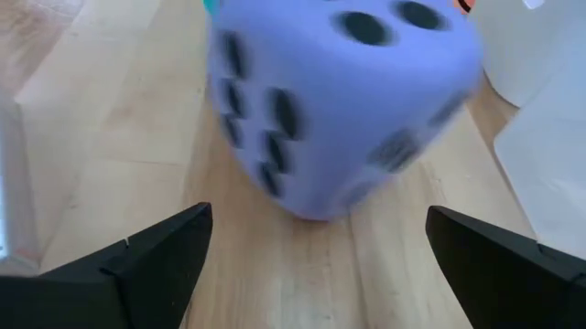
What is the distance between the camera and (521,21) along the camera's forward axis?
7.51 inches

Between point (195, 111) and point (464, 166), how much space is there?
0.512 feet

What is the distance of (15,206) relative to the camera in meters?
0.103

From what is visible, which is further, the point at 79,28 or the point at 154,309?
the point at 79,28

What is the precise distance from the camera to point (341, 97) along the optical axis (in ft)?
0.311

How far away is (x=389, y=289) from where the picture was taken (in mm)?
124

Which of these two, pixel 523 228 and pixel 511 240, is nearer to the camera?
pixel 511 240

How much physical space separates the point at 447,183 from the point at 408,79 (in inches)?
3.63

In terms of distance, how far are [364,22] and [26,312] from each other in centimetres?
11.6

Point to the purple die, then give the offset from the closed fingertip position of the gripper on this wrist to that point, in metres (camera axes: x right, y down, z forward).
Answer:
[343, 100], offset (0.006, -0.039, -0.014)

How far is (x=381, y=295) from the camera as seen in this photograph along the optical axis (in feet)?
0.398

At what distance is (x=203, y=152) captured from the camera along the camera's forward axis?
0.146 meters

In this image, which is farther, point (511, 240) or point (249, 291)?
point (249, 291)

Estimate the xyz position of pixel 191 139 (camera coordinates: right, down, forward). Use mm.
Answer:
(-51, -13, 149)

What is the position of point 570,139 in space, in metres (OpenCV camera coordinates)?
(0.130, -0.012, 0.138)

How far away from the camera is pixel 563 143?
142 mm

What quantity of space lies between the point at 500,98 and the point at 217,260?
0.229 m

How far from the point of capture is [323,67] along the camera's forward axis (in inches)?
3.65
